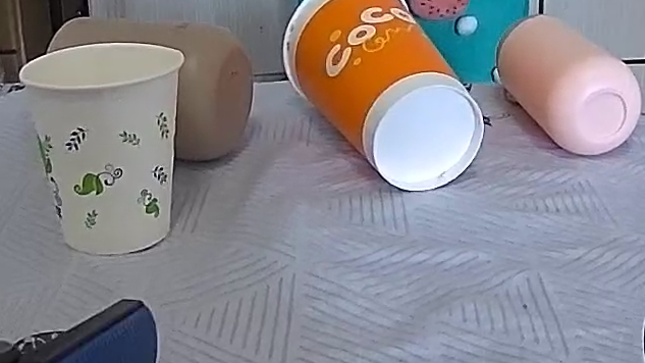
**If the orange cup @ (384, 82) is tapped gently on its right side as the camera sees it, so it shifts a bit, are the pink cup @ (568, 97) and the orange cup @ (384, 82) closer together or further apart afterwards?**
Further apart.

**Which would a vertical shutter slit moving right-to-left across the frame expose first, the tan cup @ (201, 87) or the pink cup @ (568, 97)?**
The pink cup.

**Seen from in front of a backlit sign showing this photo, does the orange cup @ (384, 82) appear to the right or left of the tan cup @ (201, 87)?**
Right.

